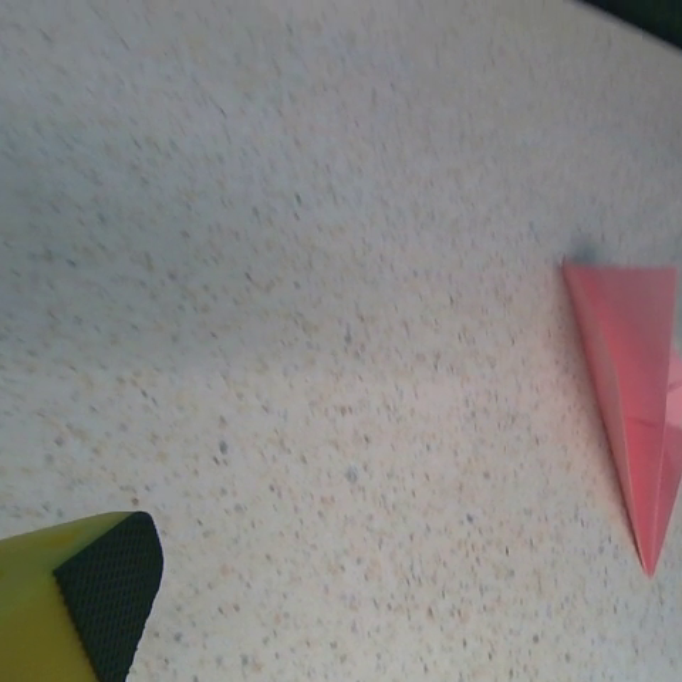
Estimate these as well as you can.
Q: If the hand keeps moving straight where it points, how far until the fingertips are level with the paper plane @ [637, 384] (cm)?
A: Around 23.8 centimetres to go.
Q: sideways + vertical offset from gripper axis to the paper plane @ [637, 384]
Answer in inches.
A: Shift 5.4 inches to the right and 4.5 inches down.
